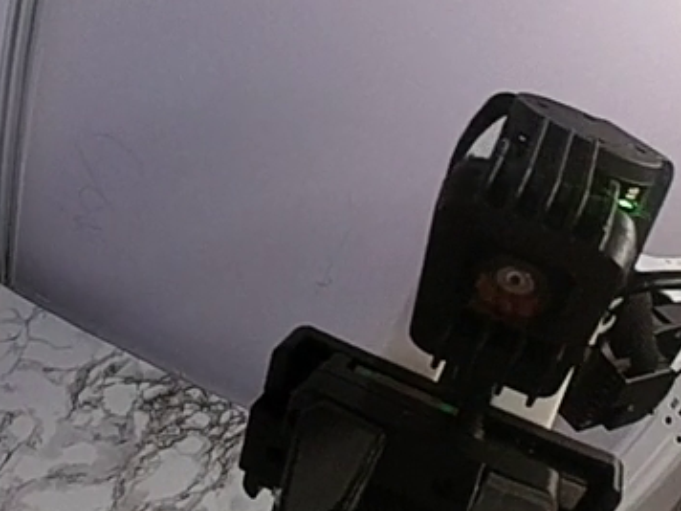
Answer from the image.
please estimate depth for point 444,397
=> 0.165 meters
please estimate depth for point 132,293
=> 0.810 meters
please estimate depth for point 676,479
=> 0.739 meters
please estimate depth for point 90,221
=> 0.787 meters
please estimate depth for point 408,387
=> 0.166 meters
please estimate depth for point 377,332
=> 0.738 meters
